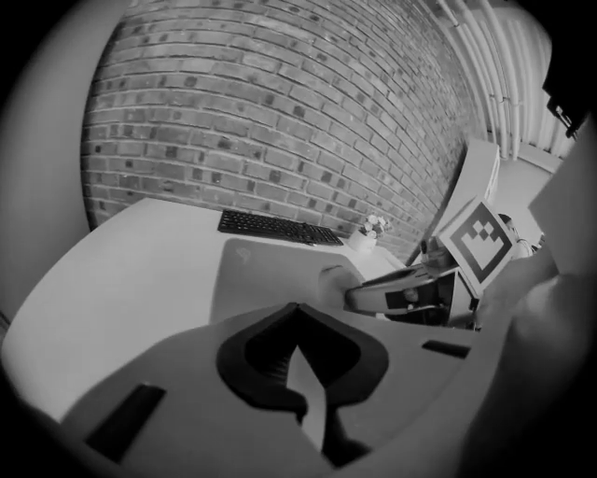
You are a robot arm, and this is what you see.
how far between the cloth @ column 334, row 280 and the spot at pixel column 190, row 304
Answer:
about 208 millimetres
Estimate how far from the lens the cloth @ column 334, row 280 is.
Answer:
about 169 millimetres
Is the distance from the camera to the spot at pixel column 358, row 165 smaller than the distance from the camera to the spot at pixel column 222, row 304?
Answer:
no
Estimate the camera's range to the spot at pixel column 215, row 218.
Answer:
about 401 millimetres
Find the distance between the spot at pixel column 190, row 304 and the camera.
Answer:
about 165 millimetres
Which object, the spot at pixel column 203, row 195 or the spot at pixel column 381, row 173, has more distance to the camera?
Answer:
the spot at pixel column 381, row 173
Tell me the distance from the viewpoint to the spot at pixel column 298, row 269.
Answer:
about 334 millimetres
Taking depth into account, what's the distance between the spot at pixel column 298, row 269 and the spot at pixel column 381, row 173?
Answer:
about 600 millimetres
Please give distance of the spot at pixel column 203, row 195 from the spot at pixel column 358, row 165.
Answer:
about 611 millimetres
